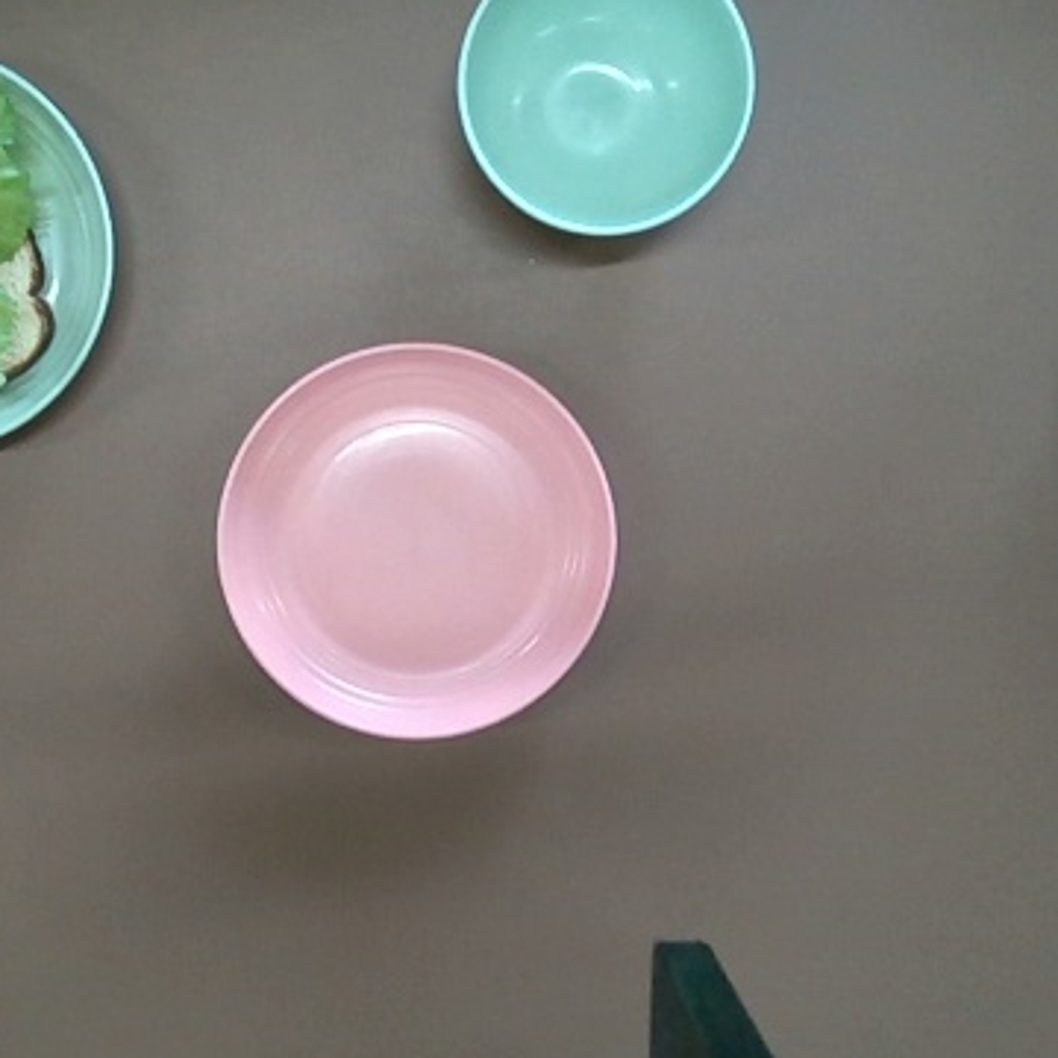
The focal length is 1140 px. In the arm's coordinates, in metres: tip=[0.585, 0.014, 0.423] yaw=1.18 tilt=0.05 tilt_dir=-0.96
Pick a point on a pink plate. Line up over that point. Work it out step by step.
Pink plate: at (418, 542)
Going straight down, the gripper lands at: (393, 554)
Gap right in the picture ≈ 0.013 m
Gap up in the picture ≈ 0.007 m
Picture right, in the arm's axes = (cos(yaw), sin(yaw)) = (cos(1.18), sin(1.18)) = (0.381, 0.925)
Picture up, in the arm's axes = (-sin(yaw), cos(yaw)) = (-0.925, 0.381)
Move = gap right × picture right + gap up × picture up = 0.013 × (0.381, 0.925) + 0.007 × (-0.925, 0.381) = (-0.002, 0.015) m
Goal = tip + move = (0.585, 0.014) + (-0.002, 0.015) = (0.583, 0.029) m
Distance to move = √((-0.002)² + 0.015²) = 0.015 m
Lined up already (within 0.02 m)? 0.015 < 0.02, so yes
